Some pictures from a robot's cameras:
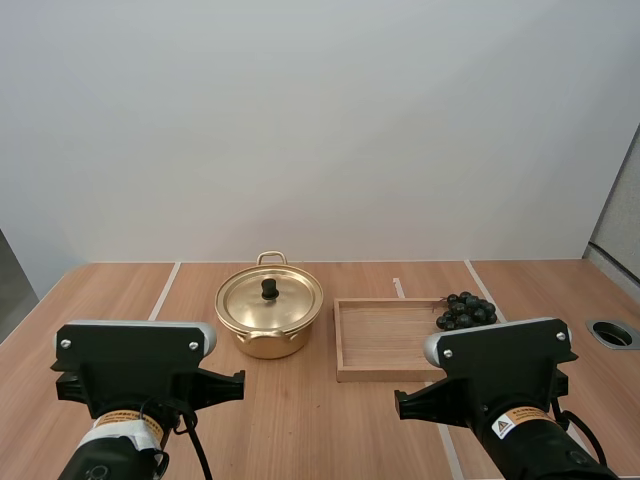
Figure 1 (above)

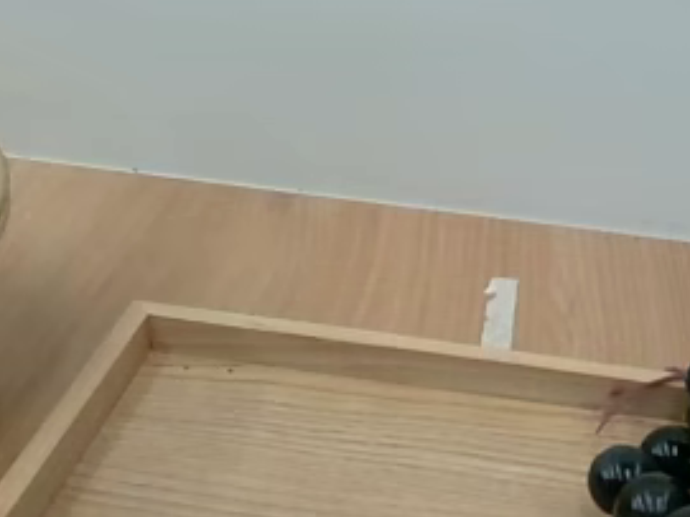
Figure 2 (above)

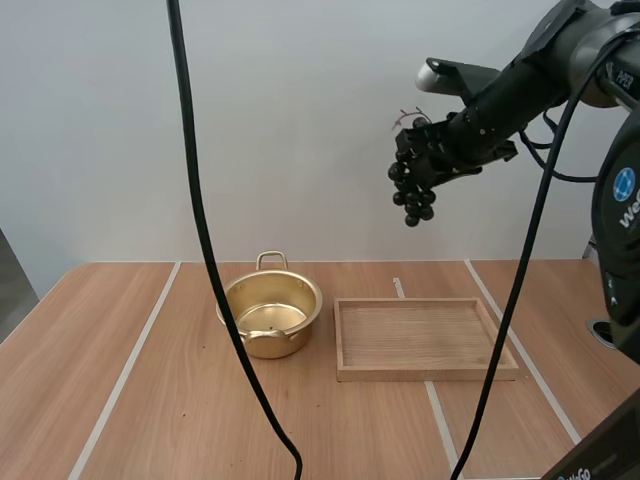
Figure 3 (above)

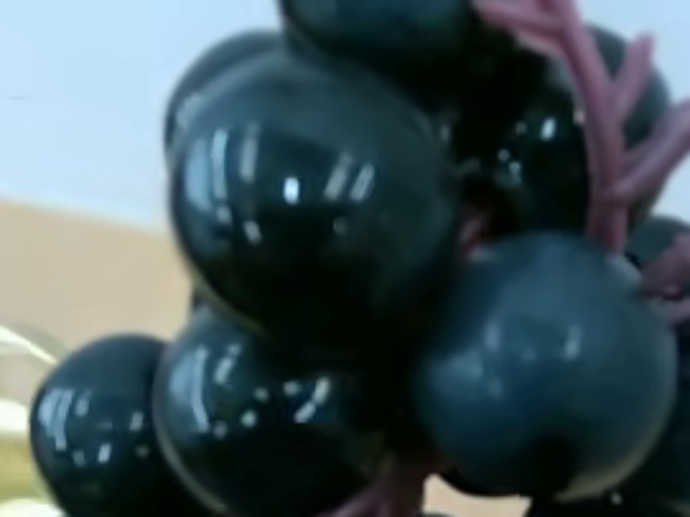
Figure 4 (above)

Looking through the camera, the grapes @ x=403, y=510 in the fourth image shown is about 9 cm away.
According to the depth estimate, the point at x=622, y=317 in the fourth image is 8 cm from the camera.
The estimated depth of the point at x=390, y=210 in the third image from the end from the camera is 49 cm.
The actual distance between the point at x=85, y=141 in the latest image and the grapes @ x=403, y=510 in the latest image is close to 38 cm.
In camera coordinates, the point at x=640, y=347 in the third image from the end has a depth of 39 cm.
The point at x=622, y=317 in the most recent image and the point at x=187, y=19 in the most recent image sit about 28 cm from each other.
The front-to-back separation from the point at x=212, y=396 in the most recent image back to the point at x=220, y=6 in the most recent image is 24 cm.
